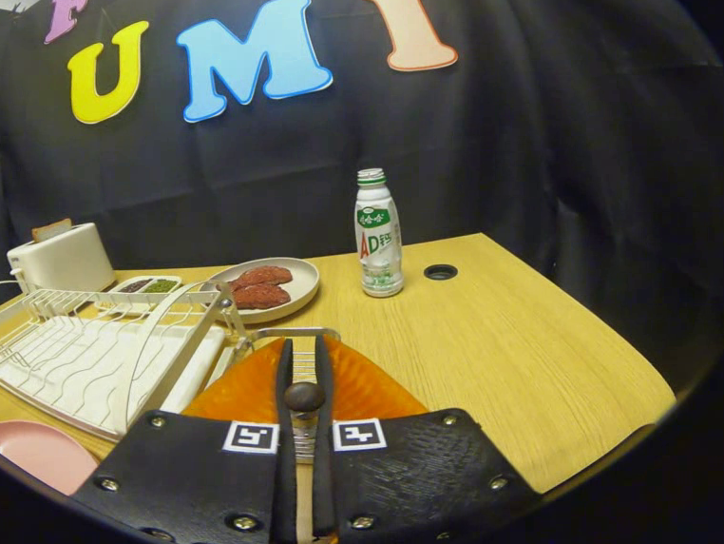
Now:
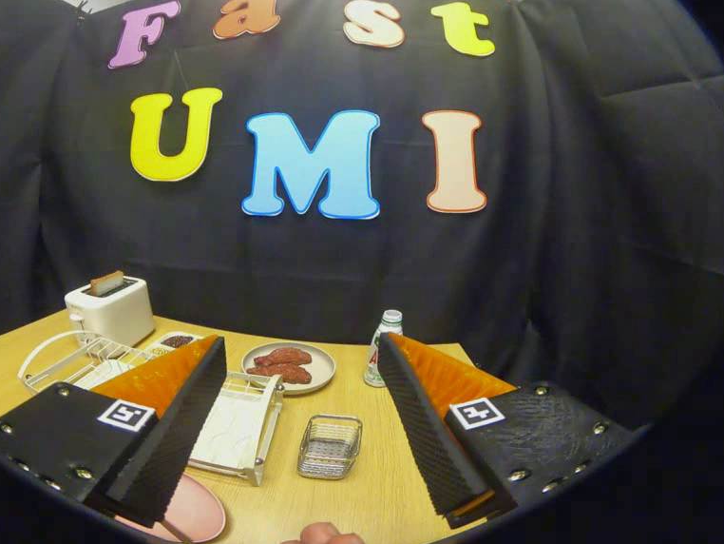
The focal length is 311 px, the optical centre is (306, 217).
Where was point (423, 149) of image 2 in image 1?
[367, 17]
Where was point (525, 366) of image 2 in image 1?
[574, 257]
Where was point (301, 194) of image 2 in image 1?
[243, 84]
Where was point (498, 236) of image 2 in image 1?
[485, 97]
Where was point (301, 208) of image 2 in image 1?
[245, 98]
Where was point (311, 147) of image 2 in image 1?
[243, 38]
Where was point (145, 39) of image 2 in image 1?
[74, 9]
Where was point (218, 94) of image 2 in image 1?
[144, 25]
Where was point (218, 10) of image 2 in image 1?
out of view
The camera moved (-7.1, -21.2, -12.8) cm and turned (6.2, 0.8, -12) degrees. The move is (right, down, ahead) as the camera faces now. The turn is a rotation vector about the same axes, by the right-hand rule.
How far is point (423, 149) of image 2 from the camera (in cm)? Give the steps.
In image 1: (367, 17)
Lens distortion: too large to triangulate
Depth: about 73.3 cm
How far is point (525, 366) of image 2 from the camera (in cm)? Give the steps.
In image 1: (574, 257)
Lens distortion: too large to triangulate
Depth: about 66.0 cm
